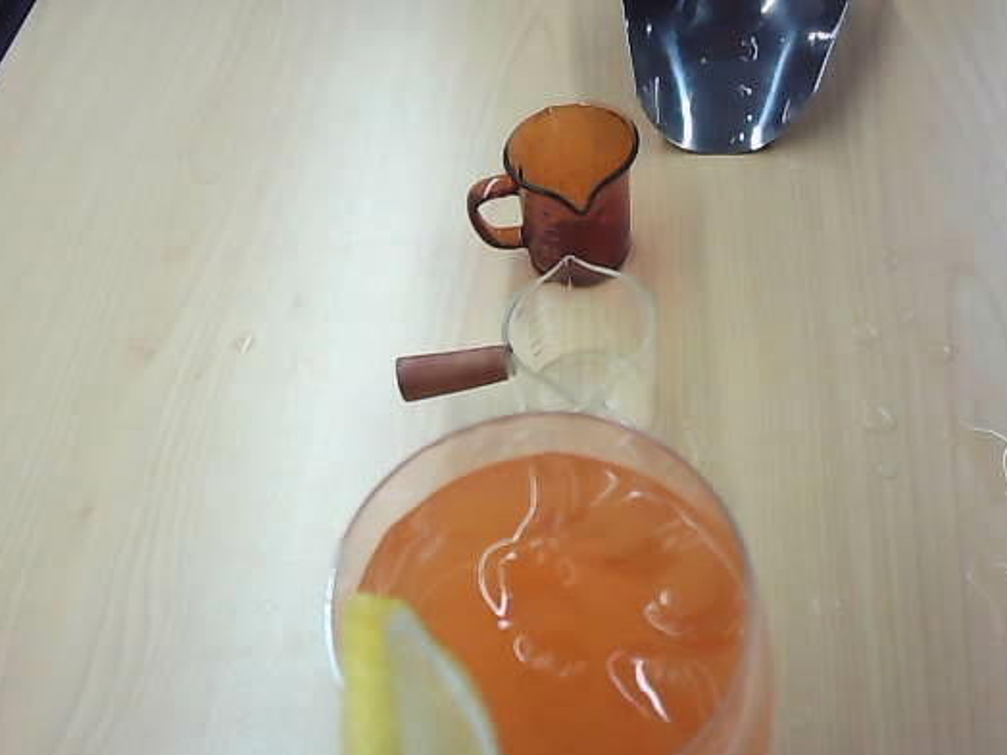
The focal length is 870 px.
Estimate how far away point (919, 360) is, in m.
0.37
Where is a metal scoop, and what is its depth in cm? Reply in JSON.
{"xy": [727, 68], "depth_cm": 46.1}
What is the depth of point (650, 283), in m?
0.42
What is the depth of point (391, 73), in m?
0.54
